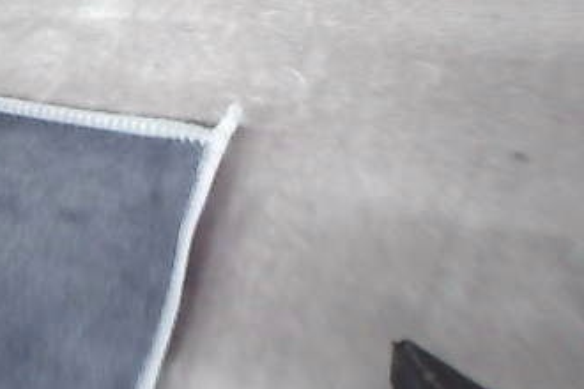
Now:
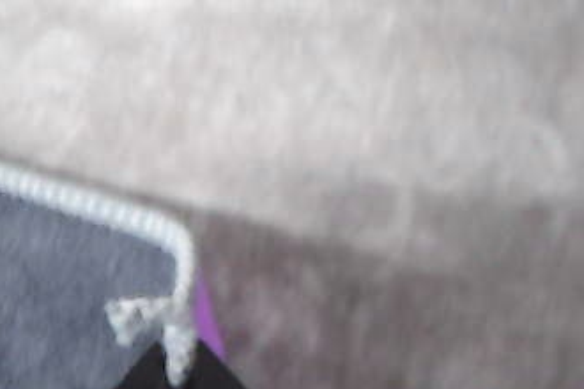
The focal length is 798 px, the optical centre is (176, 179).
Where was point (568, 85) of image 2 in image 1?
[307, 55]
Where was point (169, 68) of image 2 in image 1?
[116, 48]
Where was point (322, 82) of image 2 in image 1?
[199, 55]
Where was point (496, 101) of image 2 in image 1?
[278, 62]
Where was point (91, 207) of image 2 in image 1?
[69, 120]
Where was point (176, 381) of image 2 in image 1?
on the gripper
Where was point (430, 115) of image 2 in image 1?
[250, 68]
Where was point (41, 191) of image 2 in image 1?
[36, 114]
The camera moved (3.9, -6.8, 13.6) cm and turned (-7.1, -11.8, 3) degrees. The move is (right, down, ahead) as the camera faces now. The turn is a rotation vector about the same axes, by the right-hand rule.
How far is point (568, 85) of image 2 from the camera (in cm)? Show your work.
Match in image 1: (307, 55)
Lens distortion: small
With the camera's turn undone = (307, 55) rotated by (7.1, 11.8, -3) degrees = (481, -71)
Disparity in y = -71 - 85 = -156 px
Pixels from centre = -71 - 179 = -250 px
Depth = (focal length * move down - pixels from centre * move ahead) / disparity = (798 * (-6.8) - (-250) * 13.6) / (-156) = (-5426.4 - (-3400)) / (-156) = -2026.4 / (-156) = 13.0 cm
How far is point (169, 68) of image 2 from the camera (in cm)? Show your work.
Match in image 1: (116, 48)
Lens distortion: small
With the camera's turn undone = (116, 48) rotated by (7.1, 11.8, -3) degrees = (272, -58)
Disparity in y = -58 - 68 = -126 px
Pixels from centre = -58 - 179 = -237 px
Depth = (focal length * move down - pixels from centre * move ahead) / disparity = (798 * (-6.8) - (-237) * 13.6) / (-126) = (-5426.4 - (-3223.2)) / (-126) = -2203.2 / (-126) = 17.5 cm
